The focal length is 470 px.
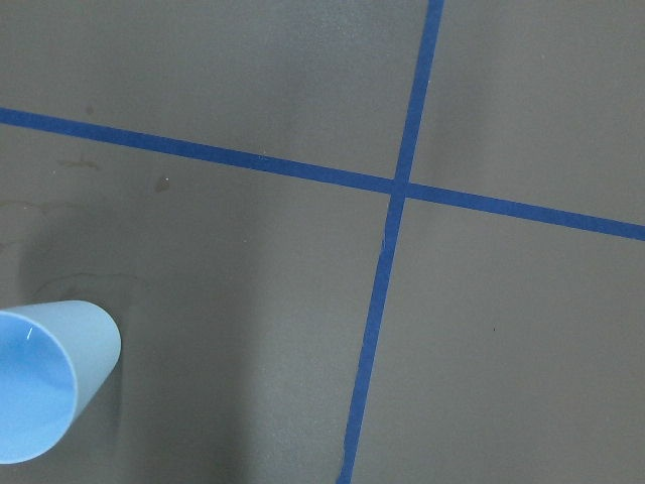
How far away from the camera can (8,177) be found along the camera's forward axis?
29.9 cm

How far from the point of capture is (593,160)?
0.312 metres

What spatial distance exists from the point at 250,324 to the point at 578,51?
0.928ft

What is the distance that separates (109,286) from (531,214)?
11.25 inches

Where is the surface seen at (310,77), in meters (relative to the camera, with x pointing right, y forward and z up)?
(-0.008, 0.301, 0.106)

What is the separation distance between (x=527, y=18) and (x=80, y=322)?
33.3 centimetres

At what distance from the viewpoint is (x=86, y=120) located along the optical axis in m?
0.298

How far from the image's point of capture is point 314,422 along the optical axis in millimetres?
318

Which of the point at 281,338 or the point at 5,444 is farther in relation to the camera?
the point at 281,338

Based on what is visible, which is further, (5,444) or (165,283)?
(165,283)

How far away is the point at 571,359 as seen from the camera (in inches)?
12.67

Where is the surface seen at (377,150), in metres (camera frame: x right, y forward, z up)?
(0.036, 0.306, 0.059)

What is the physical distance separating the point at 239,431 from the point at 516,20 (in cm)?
33.0

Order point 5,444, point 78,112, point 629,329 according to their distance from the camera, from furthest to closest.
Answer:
point 629,329
point 78,112
point 5,444

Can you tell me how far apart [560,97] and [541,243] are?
98 mm

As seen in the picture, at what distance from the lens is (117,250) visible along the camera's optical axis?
30.5 cm

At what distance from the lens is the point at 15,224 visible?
0.989ft

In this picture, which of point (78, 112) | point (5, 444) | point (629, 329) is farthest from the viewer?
point (629, 329)

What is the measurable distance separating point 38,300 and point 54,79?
14.4 centimetres

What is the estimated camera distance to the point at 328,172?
30.6 centimetres

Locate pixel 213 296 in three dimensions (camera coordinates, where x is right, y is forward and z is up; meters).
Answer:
(-0.073, 0.309, -0.038)

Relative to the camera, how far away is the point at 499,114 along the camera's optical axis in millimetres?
307
